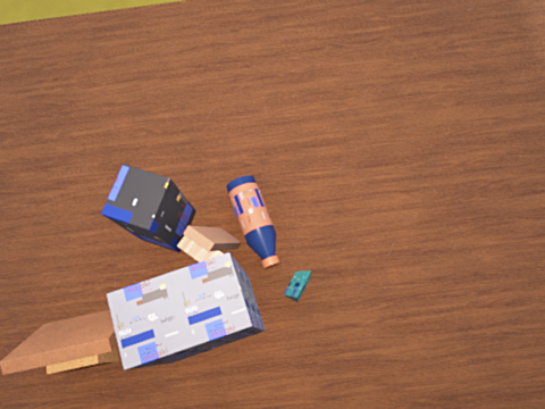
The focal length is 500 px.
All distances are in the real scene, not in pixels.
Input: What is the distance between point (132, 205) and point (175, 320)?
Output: 19.8 cm.
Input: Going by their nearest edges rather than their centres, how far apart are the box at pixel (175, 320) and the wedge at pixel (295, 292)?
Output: 4.9 cm.
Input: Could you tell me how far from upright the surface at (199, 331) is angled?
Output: 90 degrees.
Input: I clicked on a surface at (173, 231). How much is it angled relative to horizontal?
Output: 90 degrees.
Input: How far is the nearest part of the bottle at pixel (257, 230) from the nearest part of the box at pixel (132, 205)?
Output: 6.8 cm.
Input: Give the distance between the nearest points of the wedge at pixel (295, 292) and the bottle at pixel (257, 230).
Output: 3.5 cm.
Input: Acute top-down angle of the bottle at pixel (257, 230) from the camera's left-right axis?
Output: 69 degrees.
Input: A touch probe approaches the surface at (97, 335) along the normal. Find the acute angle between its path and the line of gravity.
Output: 66 degrees.
